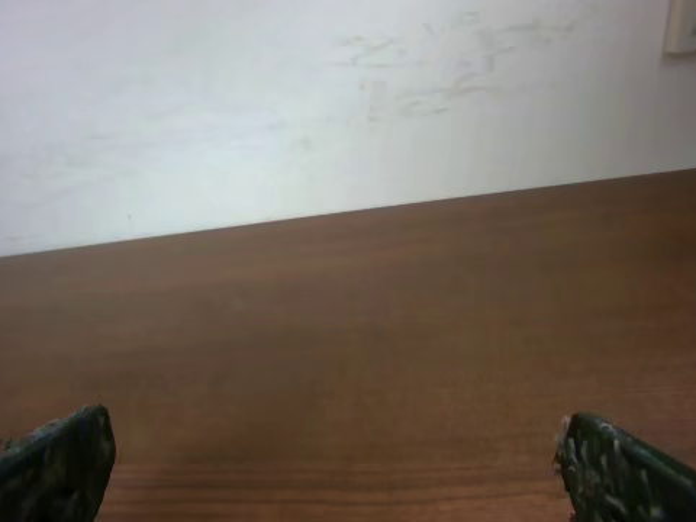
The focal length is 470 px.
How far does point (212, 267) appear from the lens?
1.819ft

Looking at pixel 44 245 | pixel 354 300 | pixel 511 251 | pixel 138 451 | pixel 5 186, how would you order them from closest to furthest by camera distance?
pixel 138 451
pixel 354 300
pixel 511 251
pixel 5 186
pixel 44 245

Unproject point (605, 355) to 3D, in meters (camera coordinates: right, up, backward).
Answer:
(0.184, -0.068, -0.337)

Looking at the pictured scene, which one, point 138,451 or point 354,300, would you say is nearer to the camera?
point 138,451

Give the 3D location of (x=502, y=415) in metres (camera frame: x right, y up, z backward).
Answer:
(0.100, -0.100, -0.306)

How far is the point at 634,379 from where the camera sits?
0.32 metres

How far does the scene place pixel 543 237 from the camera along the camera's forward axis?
495 millimetres

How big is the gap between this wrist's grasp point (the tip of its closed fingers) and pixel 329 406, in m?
0.25

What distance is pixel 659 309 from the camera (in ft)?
1.22

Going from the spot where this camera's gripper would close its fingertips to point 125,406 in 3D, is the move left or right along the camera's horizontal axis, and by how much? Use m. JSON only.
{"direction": "left", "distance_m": 0.174}

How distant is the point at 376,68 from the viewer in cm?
54.4

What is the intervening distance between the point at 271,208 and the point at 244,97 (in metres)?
0.14

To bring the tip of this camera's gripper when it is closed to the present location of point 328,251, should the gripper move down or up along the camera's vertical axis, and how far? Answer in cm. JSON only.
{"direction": "up", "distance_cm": 4.5}

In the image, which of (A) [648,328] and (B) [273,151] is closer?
(A) [648,328]

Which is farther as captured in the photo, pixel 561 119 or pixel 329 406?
pixel 561 119

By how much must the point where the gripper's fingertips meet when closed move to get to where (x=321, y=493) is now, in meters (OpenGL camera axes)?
(-0.015, -0.103, -0.182)

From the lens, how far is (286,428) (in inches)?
12.74

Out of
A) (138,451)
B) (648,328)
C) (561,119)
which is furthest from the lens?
(561,119)

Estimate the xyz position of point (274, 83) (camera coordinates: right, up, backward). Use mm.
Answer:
(-87, 211, -557)

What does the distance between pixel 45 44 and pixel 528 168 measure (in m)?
0.60

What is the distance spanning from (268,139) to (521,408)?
16.97 inches

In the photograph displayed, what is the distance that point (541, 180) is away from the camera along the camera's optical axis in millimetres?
599

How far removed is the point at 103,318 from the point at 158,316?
0.225 ft

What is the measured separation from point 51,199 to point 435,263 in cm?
53.3

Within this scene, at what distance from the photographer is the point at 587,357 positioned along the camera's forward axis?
33.8 cm

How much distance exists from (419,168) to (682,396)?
384 mm

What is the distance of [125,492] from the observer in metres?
0.30
